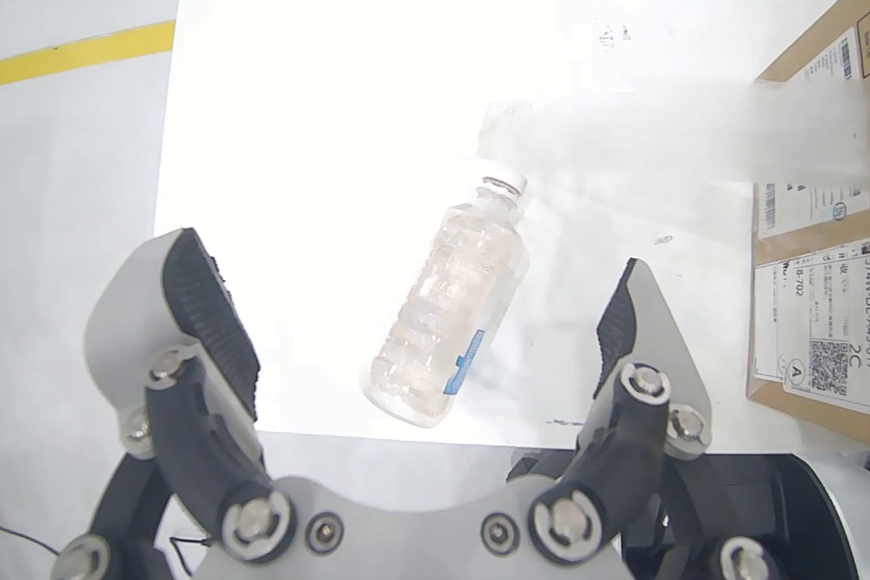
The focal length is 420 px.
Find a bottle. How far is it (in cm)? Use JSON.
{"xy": [476, 265], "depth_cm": 26.2}
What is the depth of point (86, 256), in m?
1.096
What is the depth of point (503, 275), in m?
0.272
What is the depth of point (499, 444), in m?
0.301
